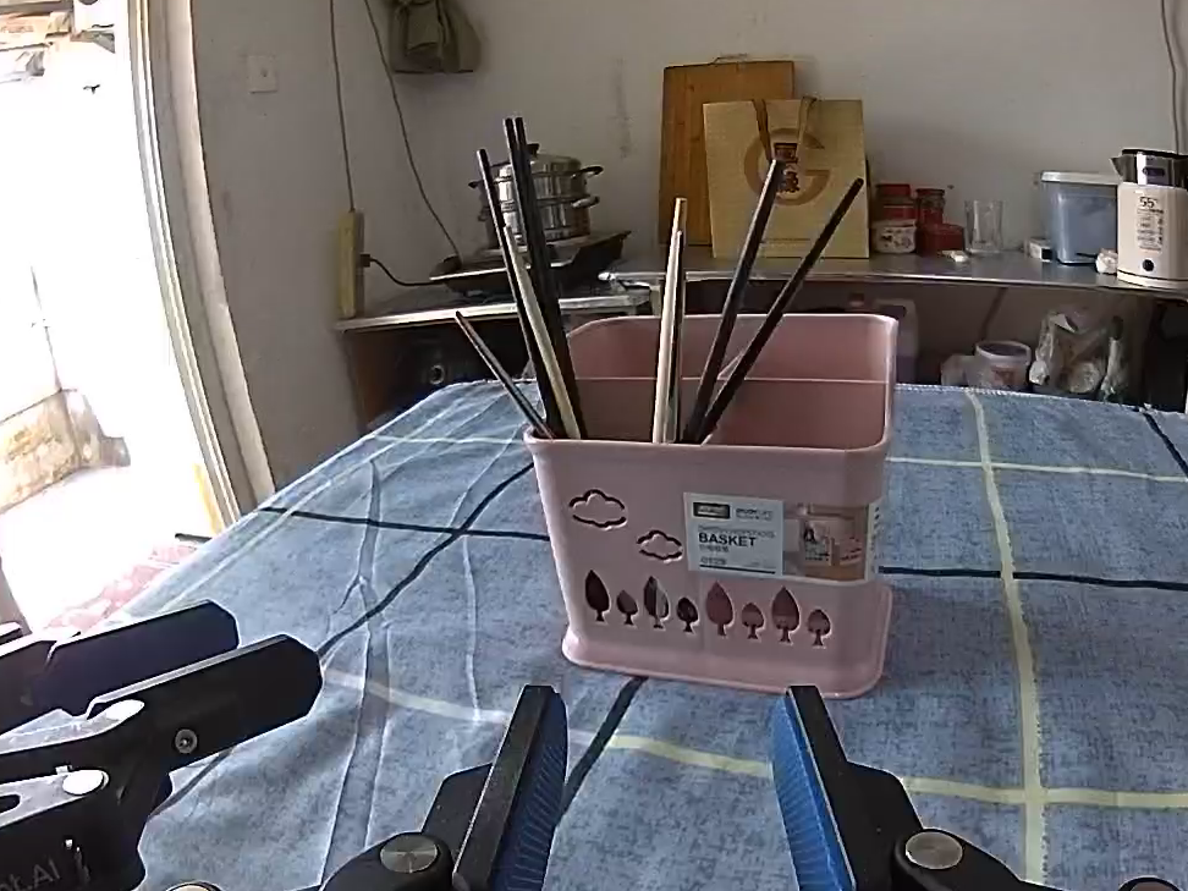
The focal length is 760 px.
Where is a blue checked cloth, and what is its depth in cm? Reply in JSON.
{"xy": [1133, 674], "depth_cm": 27.7}
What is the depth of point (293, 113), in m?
1.27
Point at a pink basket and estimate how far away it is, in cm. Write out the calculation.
Pixel: (780, 597)
Endpoints: (541, 498), (880, 505)
Apparent span = sqrt((880 - 541)^2 + (505 - 498)^2) = 339 px
Real span ≈ 13.7 cm
Distance = focal length * real span / apparent span = 760 * 13.7 / 339 = 30.7 cm
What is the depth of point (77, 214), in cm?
232.5
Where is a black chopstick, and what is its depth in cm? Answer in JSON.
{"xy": [705, 425], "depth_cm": 30.0}
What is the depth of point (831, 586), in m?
0.28
